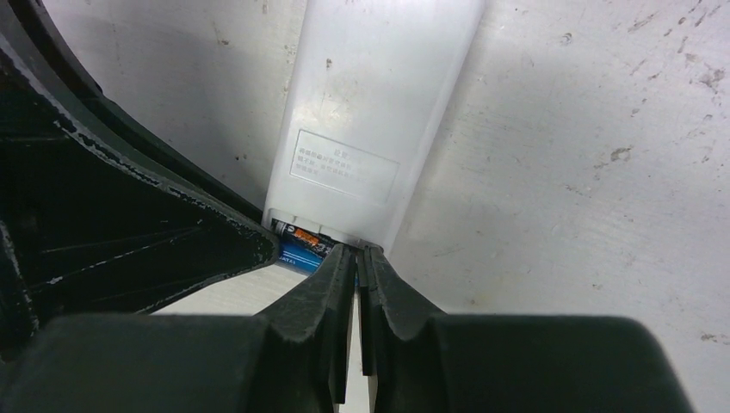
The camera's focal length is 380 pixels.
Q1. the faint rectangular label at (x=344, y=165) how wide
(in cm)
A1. roughly 1.7 centimetres

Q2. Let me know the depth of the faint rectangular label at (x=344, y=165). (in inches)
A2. roughly 5.4 inches

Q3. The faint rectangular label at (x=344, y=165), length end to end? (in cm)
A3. roughly 3.8 centimetres

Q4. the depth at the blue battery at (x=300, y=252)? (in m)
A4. roughly 0.158 metres

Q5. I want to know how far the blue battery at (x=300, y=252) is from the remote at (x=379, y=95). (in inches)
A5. roughly 2.9 inches

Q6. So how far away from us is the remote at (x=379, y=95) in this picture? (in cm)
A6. roughly 12.5 centimetres

